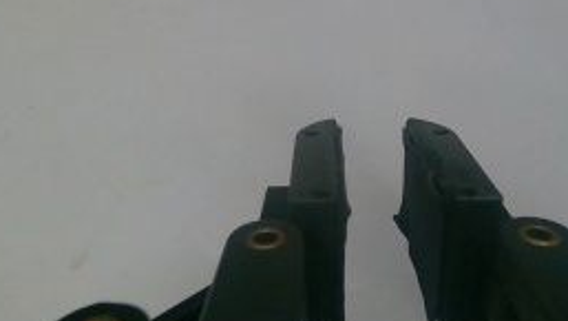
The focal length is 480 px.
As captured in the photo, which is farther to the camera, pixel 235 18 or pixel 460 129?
pixel 235 18

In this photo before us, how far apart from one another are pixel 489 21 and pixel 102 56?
0.561ft

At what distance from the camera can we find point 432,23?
207 millimetres

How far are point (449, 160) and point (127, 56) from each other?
0.537 feet

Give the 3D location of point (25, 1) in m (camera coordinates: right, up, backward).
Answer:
(-0.120, 0.075, -0.230)

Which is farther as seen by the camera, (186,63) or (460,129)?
(186,63)

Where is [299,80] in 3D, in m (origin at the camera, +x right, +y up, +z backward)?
(0.007, 0.033, -0.197)

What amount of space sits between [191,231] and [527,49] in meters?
0.157

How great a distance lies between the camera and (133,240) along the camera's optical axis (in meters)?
0.170

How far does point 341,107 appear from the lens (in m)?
0.189

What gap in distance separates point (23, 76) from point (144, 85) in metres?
0.052

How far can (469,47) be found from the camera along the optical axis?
0.655 feet

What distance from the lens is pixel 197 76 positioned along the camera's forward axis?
201mm

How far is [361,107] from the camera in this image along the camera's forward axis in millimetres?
189

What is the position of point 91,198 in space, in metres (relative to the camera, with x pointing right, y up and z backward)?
(-0.067, -0.013, -0.179)

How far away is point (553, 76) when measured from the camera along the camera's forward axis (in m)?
0.190

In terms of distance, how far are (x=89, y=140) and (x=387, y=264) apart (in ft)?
0.394

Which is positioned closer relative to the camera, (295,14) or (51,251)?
(51,251)

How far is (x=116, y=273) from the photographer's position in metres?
0.165

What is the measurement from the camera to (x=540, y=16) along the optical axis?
205mm

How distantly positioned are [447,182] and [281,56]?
138 millimetres

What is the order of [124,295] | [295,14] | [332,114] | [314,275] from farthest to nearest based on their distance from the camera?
1. [295,14]
2. [332,114]
3. [124,295]
4. [314,275]

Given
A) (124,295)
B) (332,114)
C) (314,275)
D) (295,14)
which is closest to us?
(314,275)
